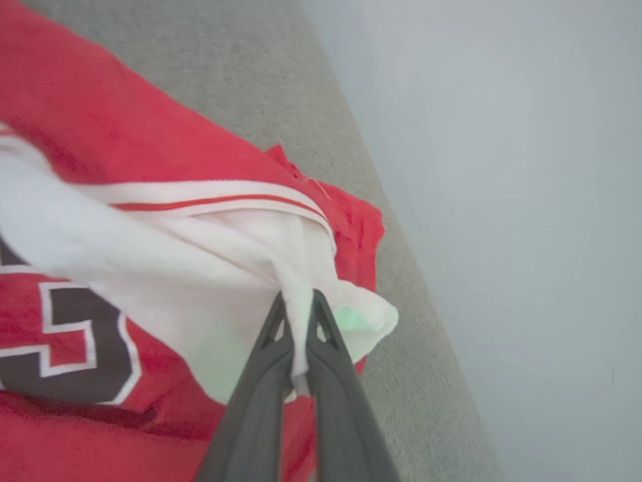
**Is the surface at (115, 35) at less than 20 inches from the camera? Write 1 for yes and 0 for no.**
1

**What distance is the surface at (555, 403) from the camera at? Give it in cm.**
33.4 centimeters

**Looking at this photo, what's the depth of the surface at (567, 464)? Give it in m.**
0.330 meters

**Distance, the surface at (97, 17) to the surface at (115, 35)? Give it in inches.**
0.6 inches

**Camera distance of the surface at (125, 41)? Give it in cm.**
18.7 centimeters

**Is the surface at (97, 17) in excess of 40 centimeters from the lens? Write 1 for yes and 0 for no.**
0

